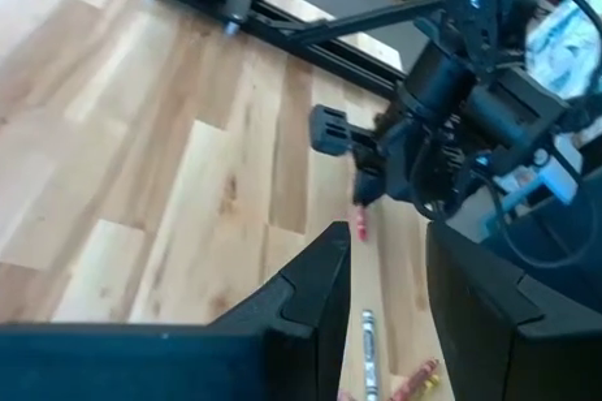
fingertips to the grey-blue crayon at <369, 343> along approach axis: 21.0 cm.
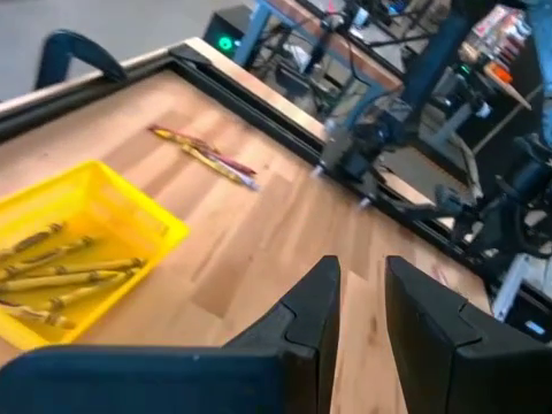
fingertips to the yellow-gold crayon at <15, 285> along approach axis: 14.9 cm.
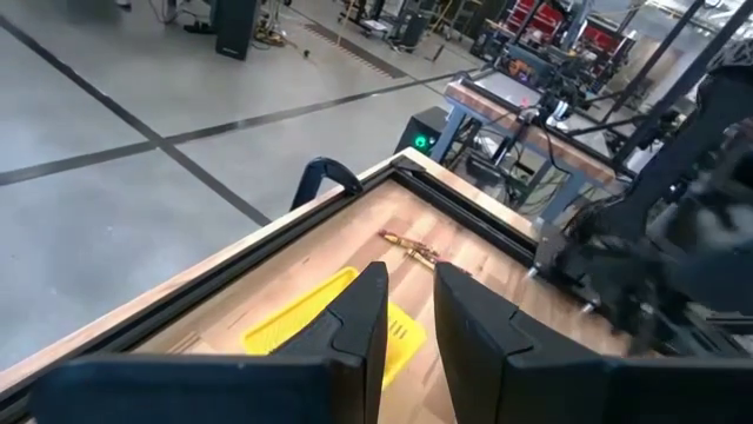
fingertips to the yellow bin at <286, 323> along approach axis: 19.8 cm.
